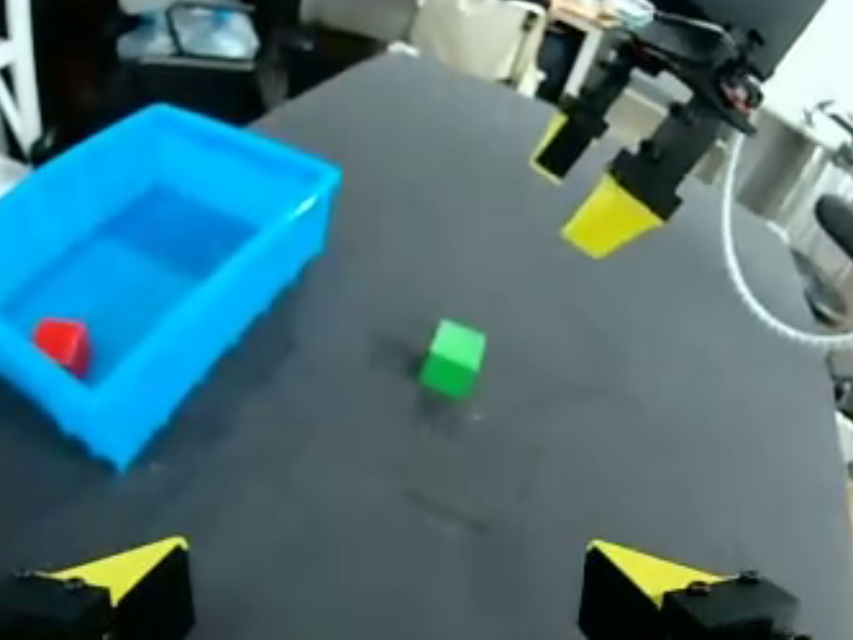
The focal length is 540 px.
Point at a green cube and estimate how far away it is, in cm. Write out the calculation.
Location: (452, 364)
Edges: (441, 393), (465, 329)
Size in the image = √((465 - 441)² + (393 - 329)²) = 68 px
Real size ≈ 4.2 cm
Depth = focal length · real size / size in the image = 540 · 4.2 / 68 = 33.4 cm
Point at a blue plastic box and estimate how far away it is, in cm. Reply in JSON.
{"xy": [172, 224], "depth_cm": 37.8}
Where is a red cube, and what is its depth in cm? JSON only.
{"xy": [65, 339], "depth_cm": 25.5}
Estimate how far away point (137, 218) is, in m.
0.374
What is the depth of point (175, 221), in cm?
38.0
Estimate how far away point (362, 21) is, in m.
2.693
